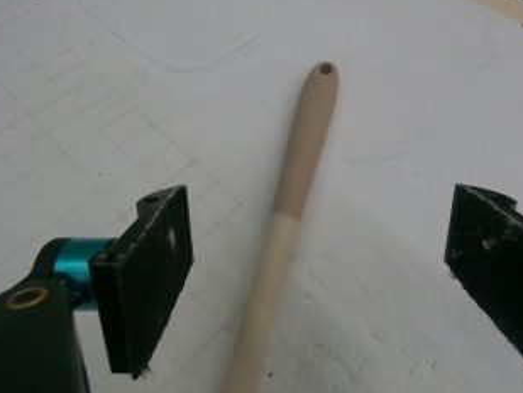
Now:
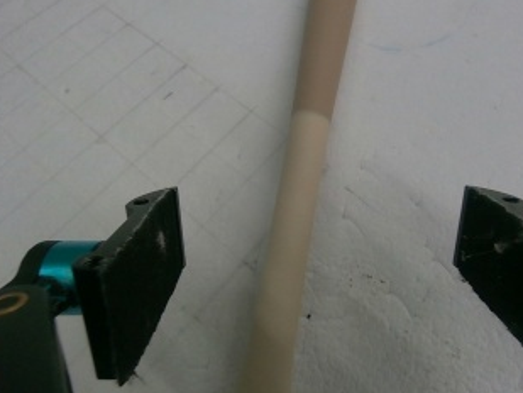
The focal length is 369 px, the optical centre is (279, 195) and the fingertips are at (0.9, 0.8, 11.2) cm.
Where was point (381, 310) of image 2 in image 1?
[327, 374]
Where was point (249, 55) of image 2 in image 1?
[244, 157]
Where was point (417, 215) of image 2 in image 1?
[362, 299]
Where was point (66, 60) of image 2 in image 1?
[101, 150]
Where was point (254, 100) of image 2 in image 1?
[244, 195]
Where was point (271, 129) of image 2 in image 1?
[255, 220]
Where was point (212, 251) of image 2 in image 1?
[199, 317]
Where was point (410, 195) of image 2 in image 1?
[358, 282]
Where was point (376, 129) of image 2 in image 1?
[337, 225]
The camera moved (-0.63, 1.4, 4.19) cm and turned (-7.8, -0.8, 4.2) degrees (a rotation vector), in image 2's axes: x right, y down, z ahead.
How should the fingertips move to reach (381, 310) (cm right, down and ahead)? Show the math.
Same point in image 1: (327, 374)
Lens distortion: small
Corrected for the turn = (327, 374) rotated by (7.8, 0.8, -4.2) degrees = (340, 312)
Parallax in x = 340 − 381 = -41 px
Pixels from centre = 340 − 279 = 61 px
Depth = (focal length × move right − pixels from centre × move ahead) / parallax = (369 × (-0.63) − 61 × 4.19) / (-41) = (-232.47 − 255.59) / (-41) = -488.06 / (-41) = 11.9 cm
Right of the camera = (x − centre x) × depth / focal length = (381 − 279) × 11.9 / 369 = 3.3 cm
Down from the camera = (y − centre y) × depth / focal length = (310 − 195) × 11.9 / 369 = 3.7 cm
From the fingertips = (right, down, depth) − fingertips = (3.3, 3.7, 11.9) − (0.9, 0.8, 11.2) = (2.4, 2.9, 0.7) cm
If I closed now, would that point be between the fingertips? no
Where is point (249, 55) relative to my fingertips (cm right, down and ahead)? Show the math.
Same point in image 1: (244, 157)
Lens distortion: small
Corrected for the turn = (244, 157) rotated by (7.8, 0.8, -4.2) degrees = (244, 108)
Parallax in y = 108 − 55 = 53 px
Pixels from centre = 108 − 195 = -87 px
Depth = (focal length × move down − pixels from centre × move ahead) / parallax = (369 × 1.4 − (-87) × 4.19) / 53 = (516.6 − (-364.53)) / 53 = 881.13 / 53 = 16.6 cm
Right of the camera = (x − centre x) × depth / focal length = (249 − 279) × 16.6 / 369 = -1.3 cm
Down from the camera = (y − centre y) × depth / focal length = (55 − 195) × 16.6 / 369 = -6.3 cm
From the fingertips = (right, down, depth) − fingertips = (-1.3, -6.3, 16.6) − (0.9, 0.8, 11.2) = (-2.2, -7.1, 5.4) cm
If I closed now, would that point be between the fingertips? no
